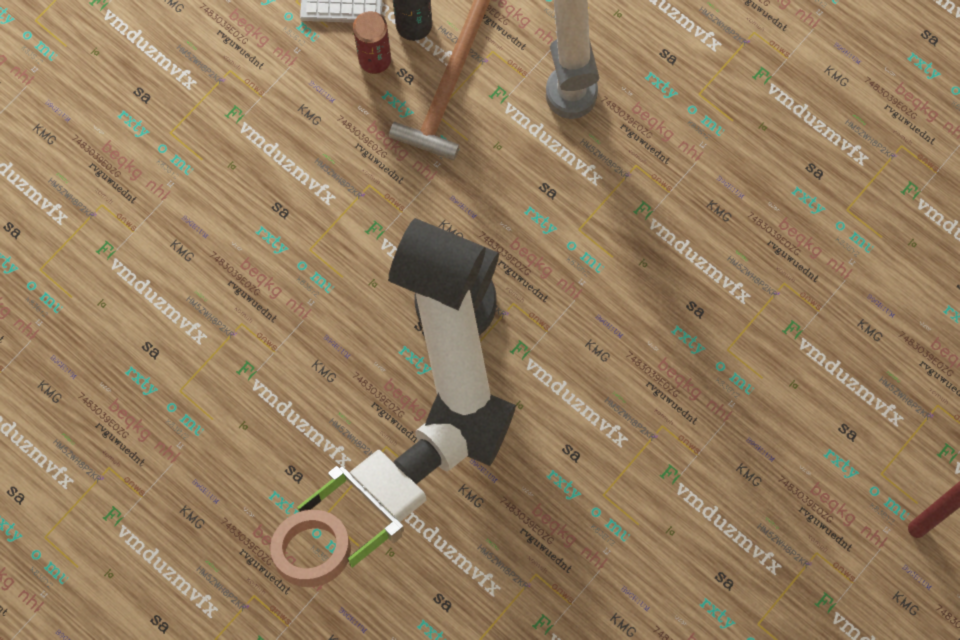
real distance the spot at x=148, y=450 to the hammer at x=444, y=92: 0.7 m
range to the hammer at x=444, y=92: 3.2 m
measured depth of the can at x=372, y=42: 3.1 m
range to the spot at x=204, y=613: 3.0 m
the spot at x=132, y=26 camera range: 3.3 m
